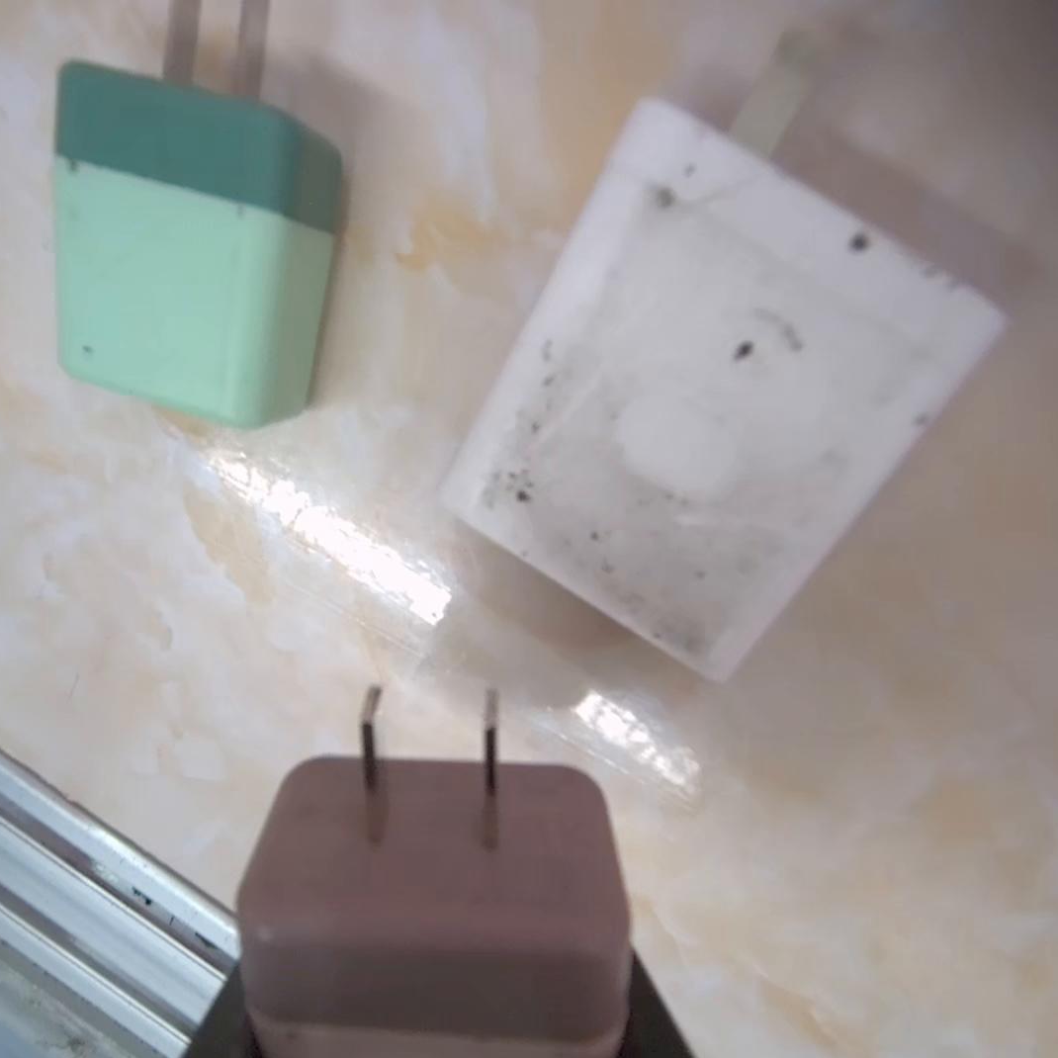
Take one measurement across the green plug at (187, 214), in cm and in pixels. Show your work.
Physical size ≈ 4.7 cm
Edges: (54, 214), (345, 214)
Apparent size = 345 - 54 = 291 px
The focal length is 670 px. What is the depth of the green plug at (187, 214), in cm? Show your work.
Distance = focal length × physical size / apparent size = 670 × 4.7 / 291 = 10.8 cm
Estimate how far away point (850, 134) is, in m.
0.102
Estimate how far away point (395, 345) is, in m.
0.126
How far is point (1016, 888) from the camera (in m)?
0.130
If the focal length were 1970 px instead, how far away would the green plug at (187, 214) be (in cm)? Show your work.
Distance = focal length × physical size / apparent size = 1970 × 4.7 / 291 = 31.8 cm
